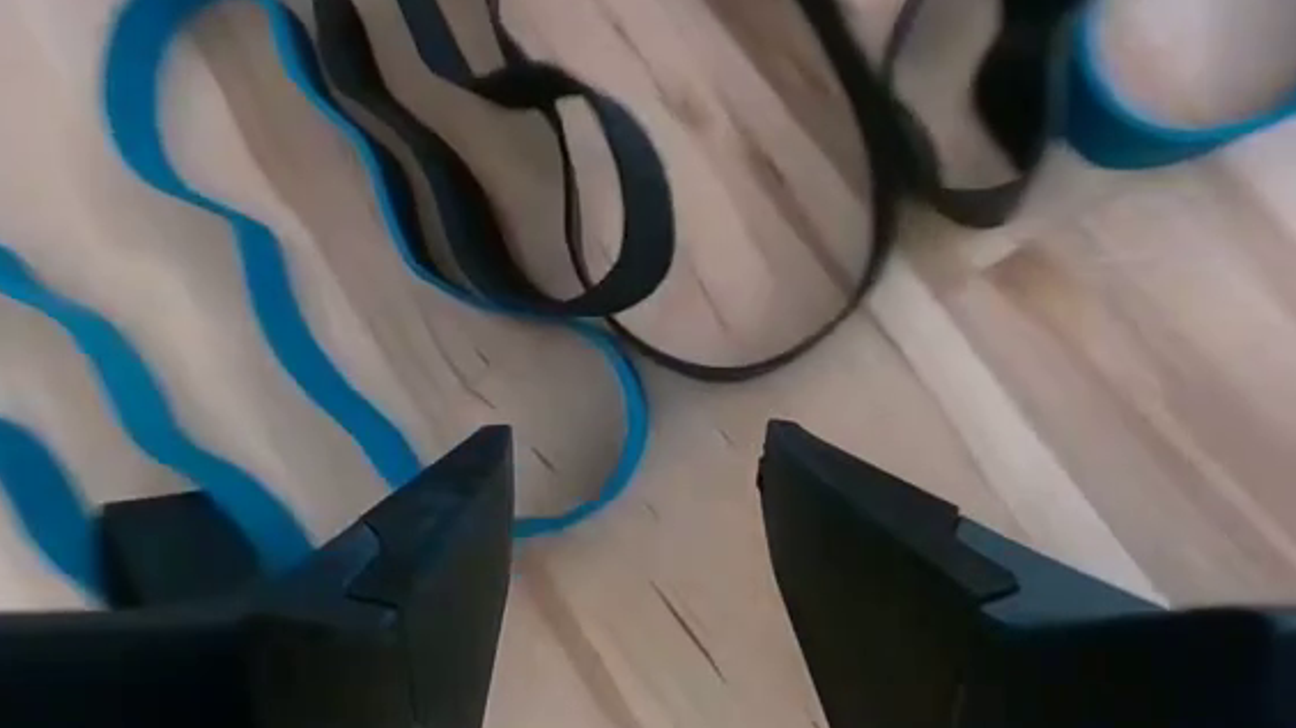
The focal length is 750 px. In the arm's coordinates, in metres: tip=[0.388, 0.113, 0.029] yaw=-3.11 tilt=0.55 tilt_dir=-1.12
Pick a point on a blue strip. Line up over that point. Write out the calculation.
Blue strip: at (1122, 141)
Where the gripper would land: (677, 447)
Offset right in the image ≈ 0.077 m
Offset up in the image ≈ 0.052 m
Image right, in the arm's axes = (cos(yaw), sin(yaw)) = (cos(-3.11), sin(-3.11)) = (-1.000, -0.032)
Image up, in the arm's axes = (-sin(yaw), cos(yaw)) = (0.032, -1.000)
Move = offset right × image right + offset up × image up = 0.077 × (-1.000, -0.032) + 0.052 × (0.032, -1.000) = (-0.075, -0.054) m
New position = tip + move = (0.388, 0.113) + (-0.075, -0.054) = (0.313, 0.059) m
Distance to move = √((-0.075)² + (-0.054)²) = 0.092 m
Lined up before moving (within 0.02 m)? 0.092 ≥ 0.02, so no
